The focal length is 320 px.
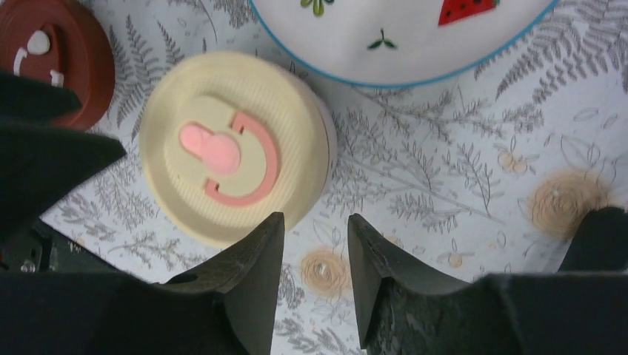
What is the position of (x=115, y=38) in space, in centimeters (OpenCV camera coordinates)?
(-16.7, -11.8, 26.3)

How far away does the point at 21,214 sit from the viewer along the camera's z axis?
0.136m

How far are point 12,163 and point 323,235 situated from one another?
182 mm

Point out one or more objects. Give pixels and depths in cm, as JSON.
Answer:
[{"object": "dark red lid", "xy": [55, 52], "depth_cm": 25.7}, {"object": "cream lid", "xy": [230, 144], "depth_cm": 18.2}]

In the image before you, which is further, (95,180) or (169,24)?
(95,180)

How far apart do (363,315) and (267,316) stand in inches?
1.17

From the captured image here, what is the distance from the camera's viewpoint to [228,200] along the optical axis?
18.8 cm

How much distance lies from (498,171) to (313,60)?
14.1 cm

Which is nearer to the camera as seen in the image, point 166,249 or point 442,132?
point 442,132

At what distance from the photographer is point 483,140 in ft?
0.678

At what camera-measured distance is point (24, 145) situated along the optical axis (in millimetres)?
127

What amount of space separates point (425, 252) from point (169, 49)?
0.250m

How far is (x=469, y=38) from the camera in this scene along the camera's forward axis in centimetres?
18.7

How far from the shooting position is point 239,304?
6.6 cm

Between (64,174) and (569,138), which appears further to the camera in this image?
(569,138)

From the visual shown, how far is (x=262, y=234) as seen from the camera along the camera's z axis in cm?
11.1

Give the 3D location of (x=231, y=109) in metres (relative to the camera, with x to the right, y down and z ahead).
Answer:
(-0.048, -0.040, 0.179)

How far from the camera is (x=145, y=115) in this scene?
0.194 m
